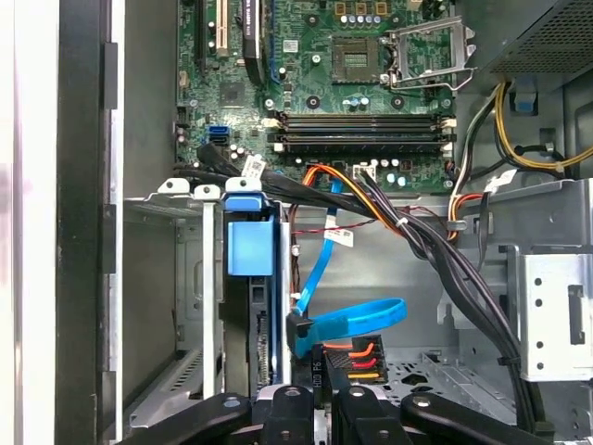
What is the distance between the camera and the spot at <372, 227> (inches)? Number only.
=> 13
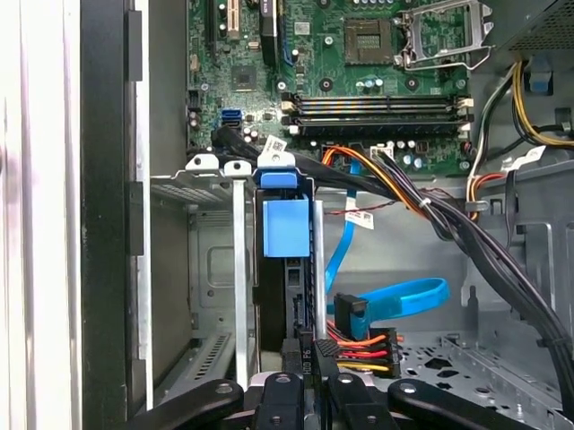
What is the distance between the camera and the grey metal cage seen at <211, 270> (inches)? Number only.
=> 12
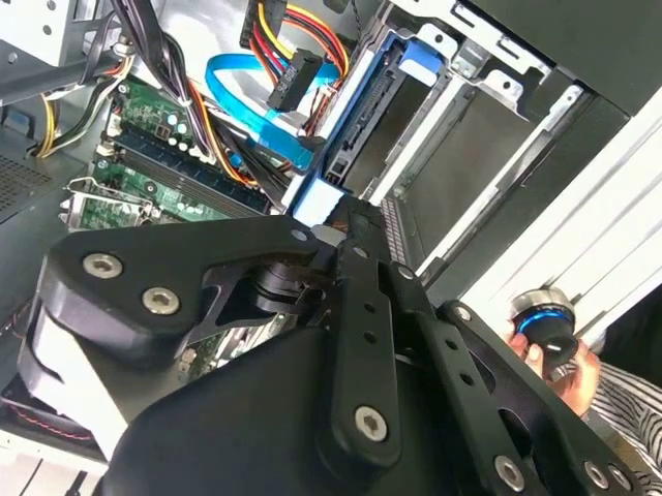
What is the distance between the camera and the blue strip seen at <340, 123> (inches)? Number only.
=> 8
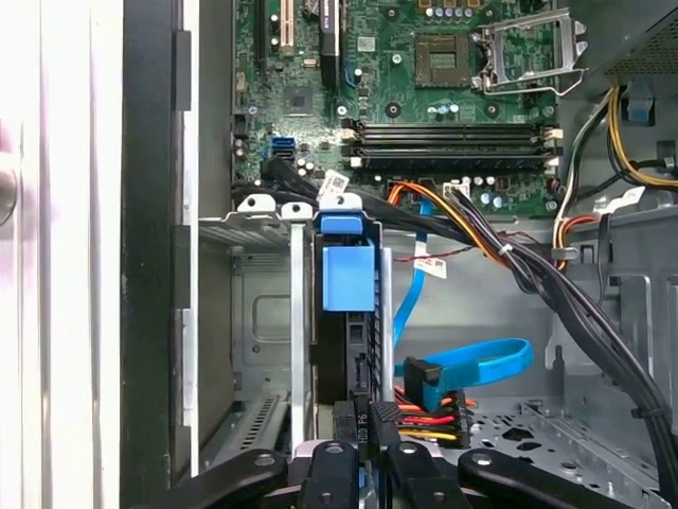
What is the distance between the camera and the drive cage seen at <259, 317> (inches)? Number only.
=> 13
